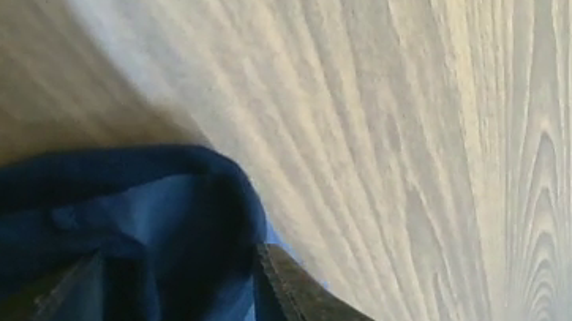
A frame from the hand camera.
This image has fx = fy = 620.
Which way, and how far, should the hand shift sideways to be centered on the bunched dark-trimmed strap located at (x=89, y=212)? left: 1.9 centimetres
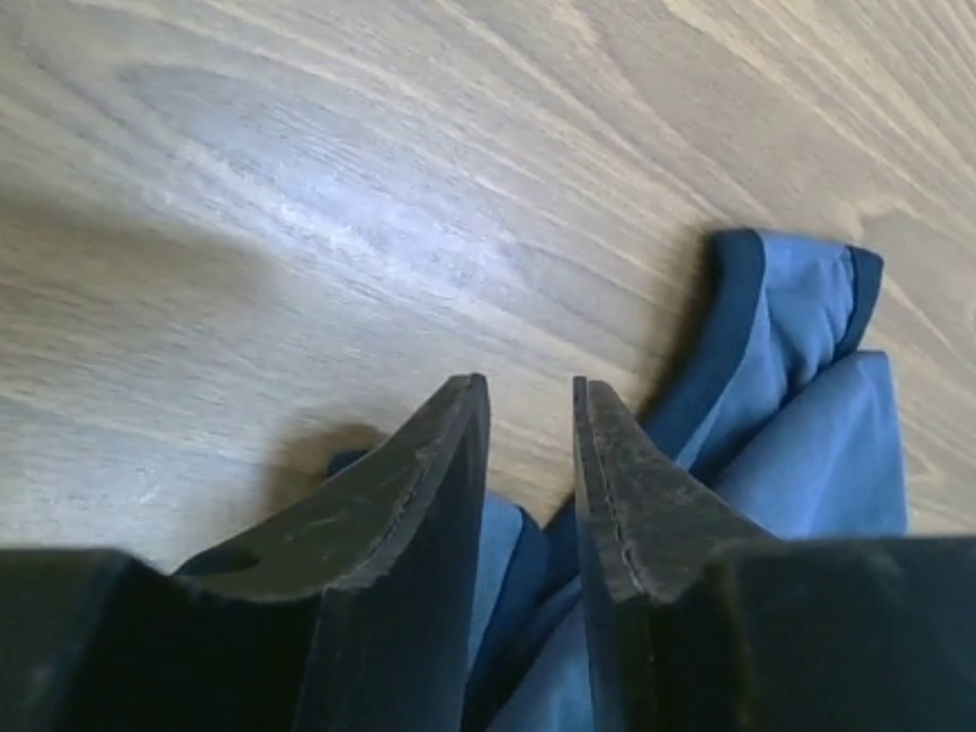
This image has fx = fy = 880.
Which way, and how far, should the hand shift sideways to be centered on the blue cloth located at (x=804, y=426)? right: 8.2 centimetres
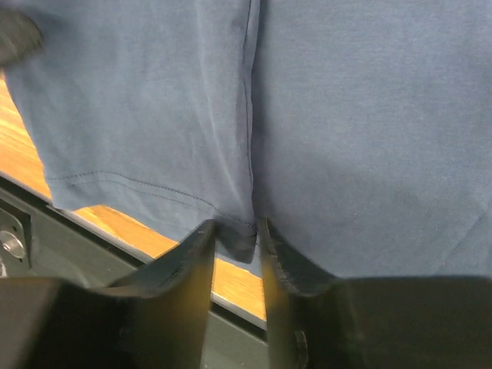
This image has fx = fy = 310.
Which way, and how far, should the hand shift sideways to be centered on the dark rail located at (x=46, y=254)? left: 17.8 centimetres
